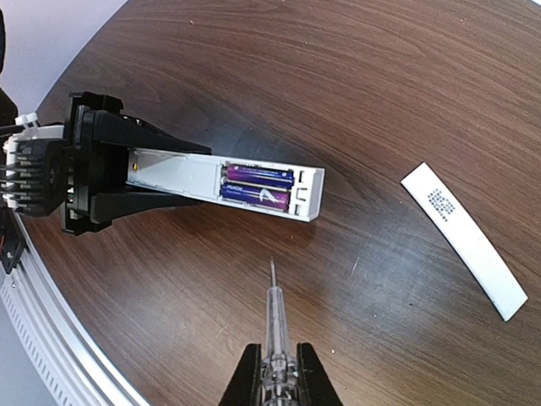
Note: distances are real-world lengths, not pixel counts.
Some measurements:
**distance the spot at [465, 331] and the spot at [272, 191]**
Approximately 187 mm

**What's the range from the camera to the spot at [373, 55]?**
Approximately 278 mm

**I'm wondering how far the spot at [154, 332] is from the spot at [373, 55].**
Approximately 359 mm

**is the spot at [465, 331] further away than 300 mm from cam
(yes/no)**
No

